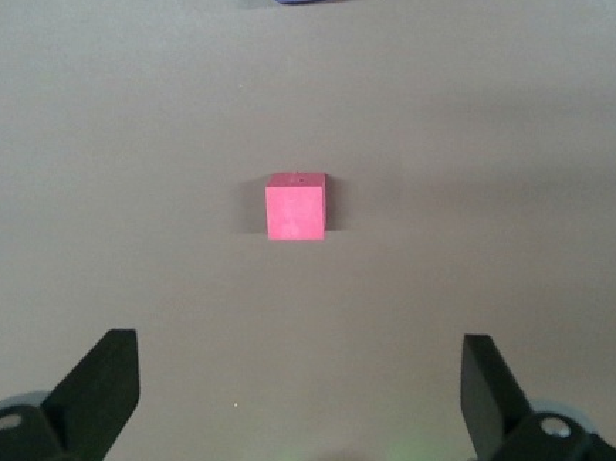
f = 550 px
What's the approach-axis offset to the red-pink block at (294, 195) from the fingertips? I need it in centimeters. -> About 41.1 centimeters, forward only.
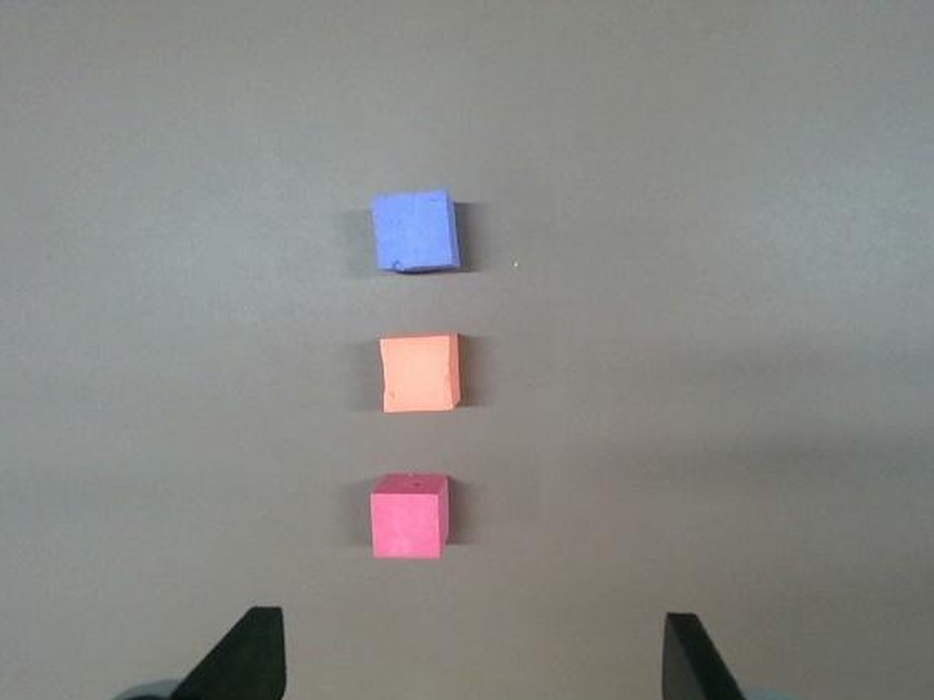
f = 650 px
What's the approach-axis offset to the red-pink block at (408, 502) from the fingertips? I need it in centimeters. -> About 38.9 centimeters, forward only.
